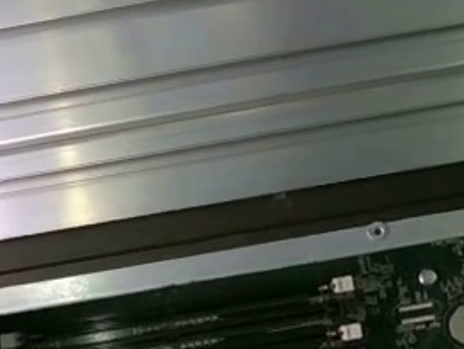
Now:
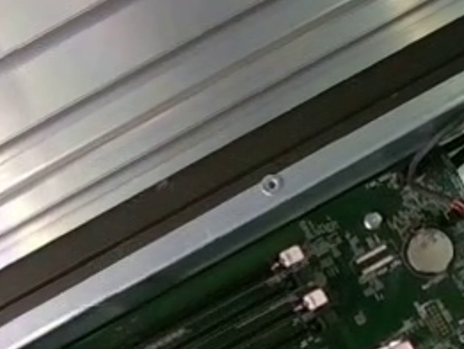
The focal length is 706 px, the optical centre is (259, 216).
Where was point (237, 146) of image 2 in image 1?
[357, 185]
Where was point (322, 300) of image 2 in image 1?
[357, 334]
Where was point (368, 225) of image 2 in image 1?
[422, 280]
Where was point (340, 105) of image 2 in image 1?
out of view
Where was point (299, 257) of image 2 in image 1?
[349, 288]
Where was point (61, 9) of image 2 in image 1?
out of view
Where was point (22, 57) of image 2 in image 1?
[150, 11]
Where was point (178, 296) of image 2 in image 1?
[223, 283]
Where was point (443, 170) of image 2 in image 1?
out of view
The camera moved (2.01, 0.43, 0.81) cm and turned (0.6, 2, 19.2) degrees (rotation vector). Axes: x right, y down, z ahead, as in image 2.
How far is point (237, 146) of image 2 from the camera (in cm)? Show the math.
In image 1: (357, 185)
Lens distortion: small
Corrected for the turn = (357, 185) rotated by (-0.6, -2, -19.2) degrees = (318, 166)
Parallax in x = 318 - 237 = 81 px
Pixels from centre = 318 - 259 = 59 px
Depth = (focal length * move right - pixels from centre * move ahead) / parallax = (706 * 2.01 - 59 * 0.81) / 81 = (1419.06 - 47.79) / 81 = 1371.27 / 81 = 16.9 cm
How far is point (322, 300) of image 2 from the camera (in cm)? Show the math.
In image 1: (357, 334)
Lens distortion: small
Corrected for the turn = (357, 334) rotated by (-0.6, -2, -19.2) degrees = (367, 306)
Parallax in x = 367 - 322 = 45 px
Pixels from centre = 367 - 259 = 108 px
Depth = (focal length * move right - pixels from centre * move ahead) / parallax = (706 * 2.01 - 108 * 0.81) / 45 = (1419.06 - 87.48) / 45 = 1331.58 / 45 = 29.6 cm
